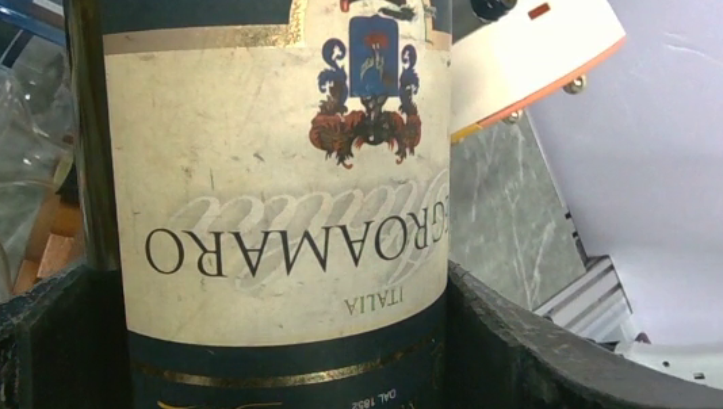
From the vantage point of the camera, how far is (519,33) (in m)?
0.48

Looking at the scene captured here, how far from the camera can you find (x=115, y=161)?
0.09m

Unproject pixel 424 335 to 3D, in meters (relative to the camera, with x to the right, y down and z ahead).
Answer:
(0.011, 0.024, 0.112)

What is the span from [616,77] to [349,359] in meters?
0.82

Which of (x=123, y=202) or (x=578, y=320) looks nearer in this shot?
(x=123, y=202)

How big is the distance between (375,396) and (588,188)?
2.837 feet

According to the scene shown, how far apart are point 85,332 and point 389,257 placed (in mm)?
60

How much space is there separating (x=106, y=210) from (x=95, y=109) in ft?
0.06

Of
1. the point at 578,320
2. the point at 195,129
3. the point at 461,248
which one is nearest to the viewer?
the point at 195,129

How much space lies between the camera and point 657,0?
2.488ft

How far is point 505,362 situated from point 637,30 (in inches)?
31.89

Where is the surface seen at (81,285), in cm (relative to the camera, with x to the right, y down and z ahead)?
(-5.4, 1.6, 10.9)

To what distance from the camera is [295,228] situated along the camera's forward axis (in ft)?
0.30

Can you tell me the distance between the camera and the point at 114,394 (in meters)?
0.11

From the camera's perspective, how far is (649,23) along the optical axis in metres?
0.77

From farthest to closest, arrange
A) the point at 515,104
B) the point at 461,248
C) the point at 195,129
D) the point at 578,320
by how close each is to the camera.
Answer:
the point at 578,320 → the point at 461,248 → the point at 515,104 → the point at 195,129

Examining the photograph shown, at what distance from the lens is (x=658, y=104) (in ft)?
2.61

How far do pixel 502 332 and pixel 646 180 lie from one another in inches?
32.61

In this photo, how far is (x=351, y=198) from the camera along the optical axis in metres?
0.10

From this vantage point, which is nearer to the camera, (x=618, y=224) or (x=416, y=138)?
(x=416, y=138)

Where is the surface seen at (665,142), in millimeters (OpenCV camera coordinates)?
(395, -81, 802)

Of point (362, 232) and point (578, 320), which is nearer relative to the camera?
point (362, 232)

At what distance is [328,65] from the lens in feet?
0.29
